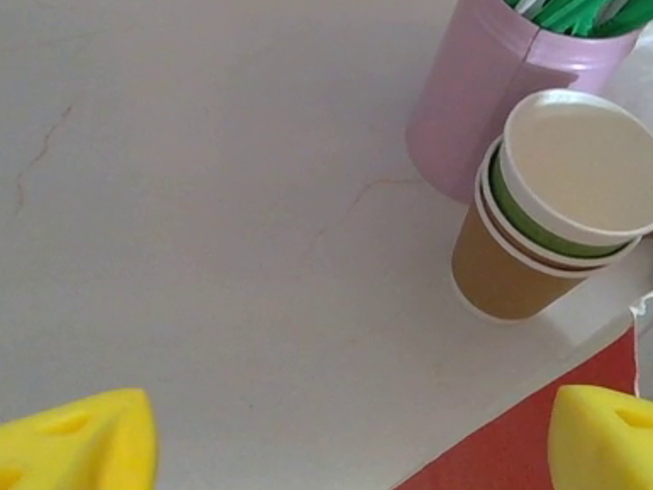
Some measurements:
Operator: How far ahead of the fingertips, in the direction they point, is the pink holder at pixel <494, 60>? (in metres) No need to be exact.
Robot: Still 0.29 m.
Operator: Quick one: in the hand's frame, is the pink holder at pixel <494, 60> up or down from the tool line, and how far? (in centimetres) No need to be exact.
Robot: It's 3 cm down.
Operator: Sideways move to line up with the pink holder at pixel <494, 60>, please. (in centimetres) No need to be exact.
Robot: Estimate: 8 cm right.
